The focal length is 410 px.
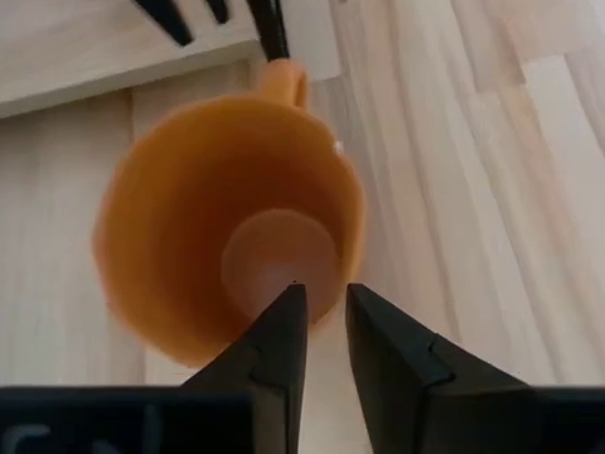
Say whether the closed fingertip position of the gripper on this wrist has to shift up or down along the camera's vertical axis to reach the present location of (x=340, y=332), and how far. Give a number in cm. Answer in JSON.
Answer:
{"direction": "down", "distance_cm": 3.3}

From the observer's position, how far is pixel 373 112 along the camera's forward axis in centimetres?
23.4

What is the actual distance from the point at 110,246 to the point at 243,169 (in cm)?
6.7

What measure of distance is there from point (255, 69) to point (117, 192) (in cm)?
14.9

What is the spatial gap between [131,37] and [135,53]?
0.039ft

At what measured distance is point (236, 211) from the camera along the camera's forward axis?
20.8cm

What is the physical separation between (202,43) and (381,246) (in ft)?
0.458

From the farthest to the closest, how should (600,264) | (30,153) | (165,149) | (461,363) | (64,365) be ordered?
(30,153) → (64,365) → (600,264) → (165,149) → (461,363)

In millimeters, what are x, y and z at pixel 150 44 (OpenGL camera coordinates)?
(-81, 97, -215)

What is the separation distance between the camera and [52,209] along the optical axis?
247mm

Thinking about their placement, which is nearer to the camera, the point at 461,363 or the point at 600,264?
the point at 461,363

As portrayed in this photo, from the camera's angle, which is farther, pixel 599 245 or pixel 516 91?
pixel 516 91

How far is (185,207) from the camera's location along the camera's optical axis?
17.1 cm

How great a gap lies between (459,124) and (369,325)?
17.7 cm

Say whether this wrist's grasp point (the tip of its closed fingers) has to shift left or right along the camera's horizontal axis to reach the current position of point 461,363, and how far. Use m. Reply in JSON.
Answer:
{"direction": "right", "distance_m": 0.018}

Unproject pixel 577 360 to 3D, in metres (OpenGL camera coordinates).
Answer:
(0.125, -0.061, -0.187)

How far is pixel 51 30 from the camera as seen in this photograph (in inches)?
9.04

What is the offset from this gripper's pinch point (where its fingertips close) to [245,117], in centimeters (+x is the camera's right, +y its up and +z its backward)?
(-2.8, 5.8, -3.6)

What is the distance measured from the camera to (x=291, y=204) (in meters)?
0.212

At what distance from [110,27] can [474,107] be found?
20.6 cm

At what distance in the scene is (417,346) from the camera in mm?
71

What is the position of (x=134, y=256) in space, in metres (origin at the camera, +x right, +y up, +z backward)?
(-0.059, -0.010, -0.142)

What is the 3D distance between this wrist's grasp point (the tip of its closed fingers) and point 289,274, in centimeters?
10.5

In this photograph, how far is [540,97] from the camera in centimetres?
22.3

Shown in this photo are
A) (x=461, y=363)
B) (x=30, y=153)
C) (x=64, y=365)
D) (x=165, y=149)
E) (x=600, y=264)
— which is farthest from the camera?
(x=30, y=153)

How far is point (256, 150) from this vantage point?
0.539ft

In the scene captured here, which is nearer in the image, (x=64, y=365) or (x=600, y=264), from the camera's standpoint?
(x=600, y=264)
